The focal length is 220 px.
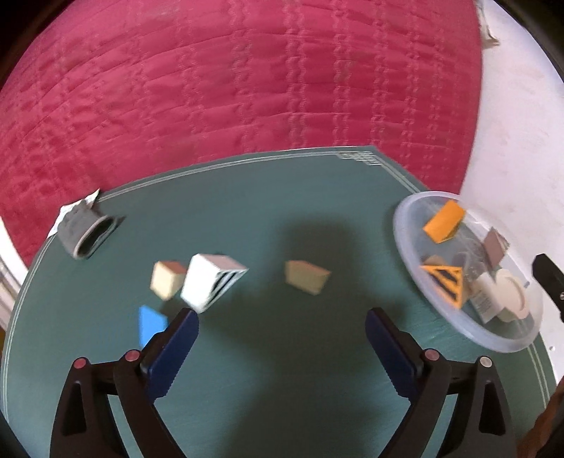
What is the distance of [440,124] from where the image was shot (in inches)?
16.79

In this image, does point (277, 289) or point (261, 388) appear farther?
point (277, 289)

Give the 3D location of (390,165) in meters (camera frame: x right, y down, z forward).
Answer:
(0.208, -0.161, 0.365)

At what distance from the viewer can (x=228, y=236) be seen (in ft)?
0.768

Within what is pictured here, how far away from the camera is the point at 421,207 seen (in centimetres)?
22.8

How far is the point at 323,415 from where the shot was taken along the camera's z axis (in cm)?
10.9

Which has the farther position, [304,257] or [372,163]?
[372,163]

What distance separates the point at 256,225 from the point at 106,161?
385 millimetres

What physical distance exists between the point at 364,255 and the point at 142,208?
323 mm

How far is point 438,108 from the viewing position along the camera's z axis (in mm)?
392

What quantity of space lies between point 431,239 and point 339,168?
0.659 feet

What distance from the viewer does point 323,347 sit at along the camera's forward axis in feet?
0.477

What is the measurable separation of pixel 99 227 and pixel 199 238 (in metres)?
0.177

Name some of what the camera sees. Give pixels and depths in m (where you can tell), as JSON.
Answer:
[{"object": "bowl", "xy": [405, 240], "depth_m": 0.173}, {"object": "holder", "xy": [85, 233]}]

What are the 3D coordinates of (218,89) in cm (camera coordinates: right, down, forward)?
(-12.1, -29.3, 31.1)

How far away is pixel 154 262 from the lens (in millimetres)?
208

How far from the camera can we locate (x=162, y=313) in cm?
16.6

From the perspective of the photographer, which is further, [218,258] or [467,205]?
[467,205]
